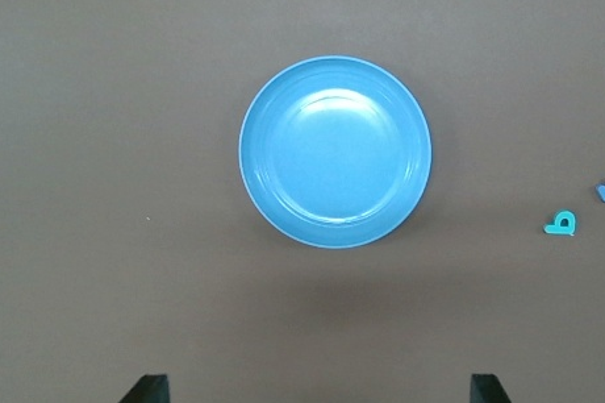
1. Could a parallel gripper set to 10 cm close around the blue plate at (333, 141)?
Nope
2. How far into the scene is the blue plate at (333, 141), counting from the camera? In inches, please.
About 21.2 in from the camera.
